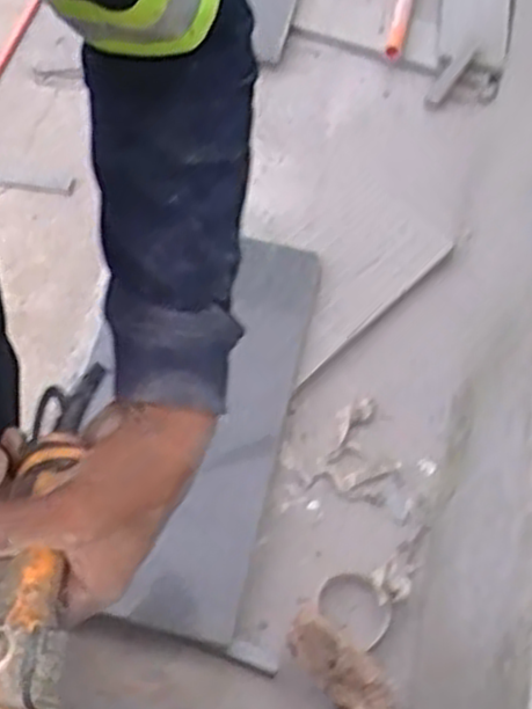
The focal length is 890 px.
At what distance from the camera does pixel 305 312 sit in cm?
111.2

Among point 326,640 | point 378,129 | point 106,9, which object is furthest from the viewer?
point 378,129

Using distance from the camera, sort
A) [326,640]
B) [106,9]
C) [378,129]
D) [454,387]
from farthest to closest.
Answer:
[378,129]
[454,387]
[326,640]
[106,9]

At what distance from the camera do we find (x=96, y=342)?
111.8 cm

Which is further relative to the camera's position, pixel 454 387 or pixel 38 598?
pixel 454 387

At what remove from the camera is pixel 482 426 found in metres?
0.910

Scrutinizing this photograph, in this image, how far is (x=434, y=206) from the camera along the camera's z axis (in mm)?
1244

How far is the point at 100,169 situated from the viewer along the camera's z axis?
45.2 cm

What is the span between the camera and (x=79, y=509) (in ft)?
1.286

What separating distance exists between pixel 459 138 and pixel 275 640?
0.772m

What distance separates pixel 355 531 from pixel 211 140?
65.6cm

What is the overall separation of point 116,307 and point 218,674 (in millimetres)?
590

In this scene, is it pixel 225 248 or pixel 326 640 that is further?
pixel 326 640

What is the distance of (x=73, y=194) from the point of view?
1.074 metres

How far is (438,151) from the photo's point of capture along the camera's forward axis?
1.314 meters

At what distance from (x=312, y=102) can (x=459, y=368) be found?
0.523m

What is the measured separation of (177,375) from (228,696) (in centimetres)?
59.8

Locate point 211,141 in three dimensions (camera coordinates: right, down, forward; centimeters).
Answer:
(-2.7, -10.2, 43.1)

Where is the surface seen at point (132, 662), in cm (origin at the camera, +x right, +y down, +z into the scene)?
(-14.1, 32.6, 93.1)

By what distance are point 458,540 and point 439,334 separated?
309mm

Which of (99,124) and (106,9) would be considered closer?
(106,9)

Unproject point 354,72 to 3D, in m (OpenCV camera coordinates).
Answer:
(0.130, -0.423, 1.374)

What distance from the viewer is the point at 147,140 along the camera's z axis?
414 millimetres
